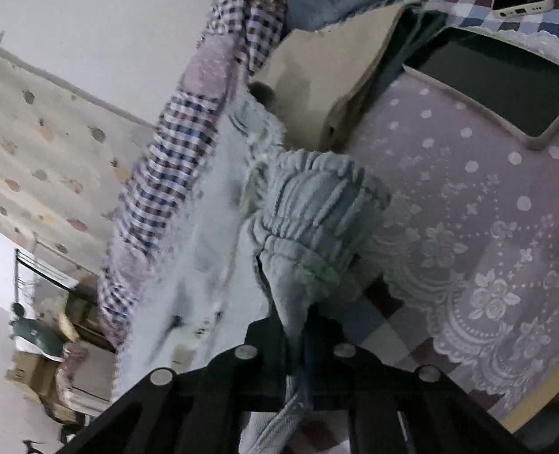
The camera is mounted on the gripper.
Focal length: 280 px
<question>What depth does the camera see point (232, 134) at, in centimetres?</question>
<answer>around 36.8 centimetres</answer>
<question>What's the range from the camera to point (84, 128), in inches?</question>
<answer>around 45.5 inches</answer>
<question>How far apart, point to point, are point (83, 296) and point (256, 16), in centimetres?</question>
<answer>around 191.9 centimetres</answer>
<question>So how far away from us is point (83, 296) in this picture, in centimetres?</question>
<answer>around 151.8 centimetres</answer>
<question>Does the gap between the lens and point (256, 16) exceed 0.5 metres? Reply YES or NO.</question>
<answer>YES</answer>
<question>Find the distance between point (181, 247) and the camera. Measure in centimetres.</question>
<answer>around 68.4 centimetres</answer>
